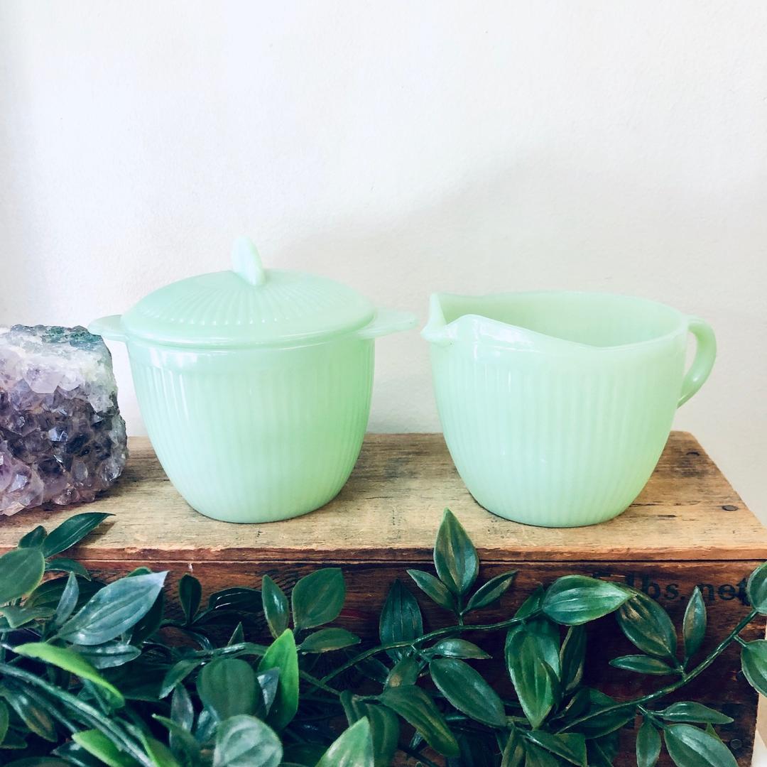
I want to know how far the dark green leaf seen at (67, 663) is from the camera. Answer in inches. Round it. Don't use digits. thirteen inches
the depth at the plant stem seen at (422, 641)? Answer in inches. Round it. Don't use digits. sixteen inches
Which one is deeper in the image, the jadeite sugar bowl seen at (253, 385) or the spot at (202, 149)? the spot at (202, 149)
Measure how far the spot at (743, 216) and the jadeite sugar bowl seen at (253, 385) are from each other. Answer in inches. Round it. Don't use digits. ten inches
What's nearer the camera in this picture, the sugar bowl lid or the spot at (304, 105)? the sugar bowl lid
